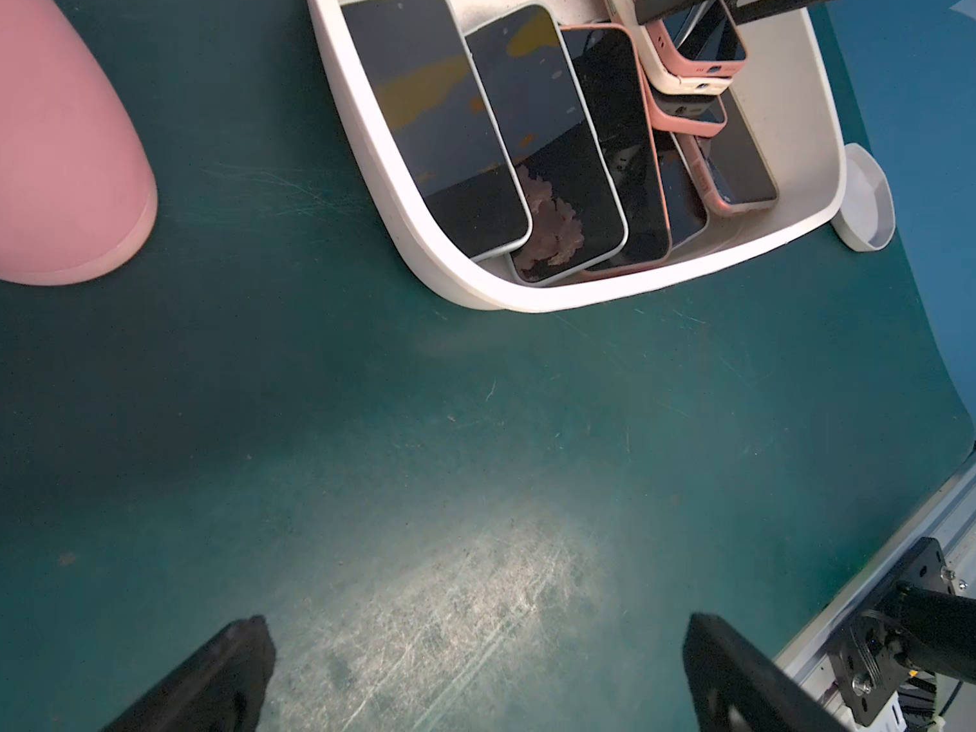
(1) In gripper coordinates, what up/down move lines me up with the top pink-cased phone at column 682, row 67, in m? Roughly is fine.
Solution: Up: 0.13 meters
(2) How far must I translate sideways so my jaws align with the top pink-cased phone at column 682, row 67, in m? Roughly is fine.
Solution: Right: 0.13 meters
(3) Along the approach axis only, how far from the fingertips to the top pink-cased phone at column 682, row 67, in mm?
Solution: 265 millimeters
